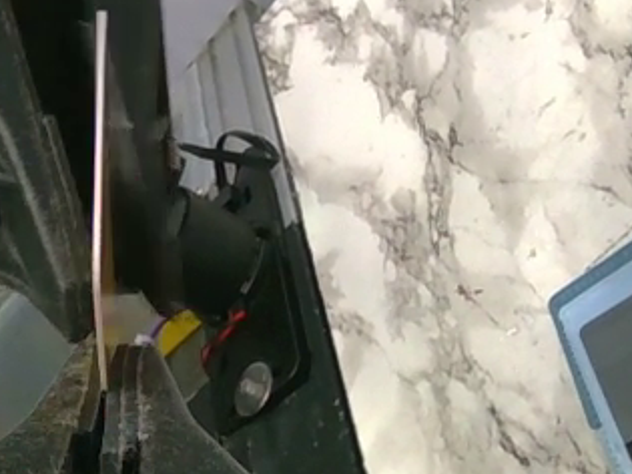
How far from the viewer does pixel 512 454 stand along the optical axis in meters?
0.328

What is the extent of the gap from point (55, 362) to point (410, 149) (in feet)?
1.307

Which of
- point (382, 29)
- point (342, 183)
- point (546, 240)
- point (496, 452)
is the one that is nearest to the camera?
point (496, 452)

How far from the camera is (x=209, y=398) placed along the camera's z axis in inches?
19.44

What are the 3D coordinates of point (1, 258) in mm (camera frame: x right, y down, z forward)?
(-70, 5, 186)

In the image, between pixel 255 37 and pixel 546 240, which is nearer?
pixel 546 240

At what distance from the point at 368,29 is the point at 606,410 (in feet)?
1.024

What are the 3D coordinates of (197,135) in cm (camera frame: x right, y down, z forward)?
(-9.5, -8.0, 68.1)

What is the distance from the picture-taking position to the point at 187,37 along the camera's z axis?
2.423 feet

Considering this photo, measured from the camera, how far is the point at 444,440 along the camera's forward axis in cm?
35.6

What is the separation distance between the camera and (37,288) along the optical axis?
166 millimetres

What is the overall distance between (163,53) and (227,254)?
0.312 m

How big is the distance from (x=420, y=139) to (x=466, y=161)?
41mm

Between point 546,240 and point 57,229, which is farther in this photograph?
point 546,240

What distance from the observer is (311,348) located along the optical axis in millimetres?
449

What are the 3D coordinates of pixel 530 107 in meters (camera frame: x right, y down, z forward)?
(0.091, -0.056, 0.402)

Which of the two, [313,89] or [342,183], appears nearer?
[342,183]

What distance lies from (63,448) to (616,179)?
0.295 metres

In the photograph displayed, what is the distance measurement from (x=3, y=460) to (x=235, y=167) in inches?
19.44

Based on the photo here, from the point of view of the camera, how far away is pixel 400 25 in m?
0.518

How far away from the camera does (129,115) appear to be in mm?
169

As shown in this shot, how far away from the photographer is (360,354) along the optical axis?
41.7 centimetres

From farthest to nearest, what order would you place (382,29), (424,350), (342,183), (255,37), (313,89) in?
1. (255,37)
2. (313,89)
3. (382,29)
4. (342,183)
5. (424,350)
